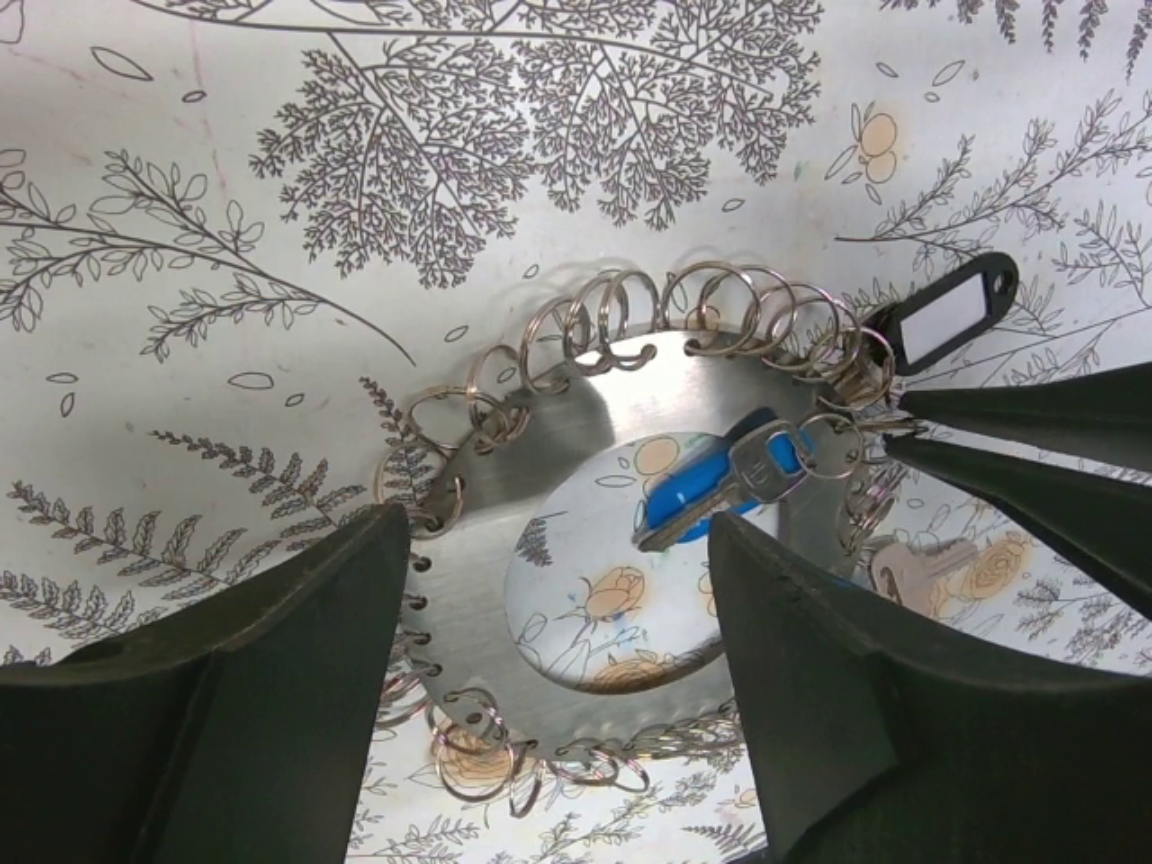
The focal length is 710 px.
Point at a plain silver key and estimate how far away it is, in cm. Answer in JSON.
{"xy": [753, 477], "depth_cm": 18.9}
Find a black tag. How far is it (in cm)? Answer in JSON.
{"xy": [962, 305], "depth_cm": 19.6}
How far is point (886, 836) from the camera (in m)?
0.071
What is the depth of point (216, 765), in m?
0.070
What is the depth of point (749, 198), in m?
0.165
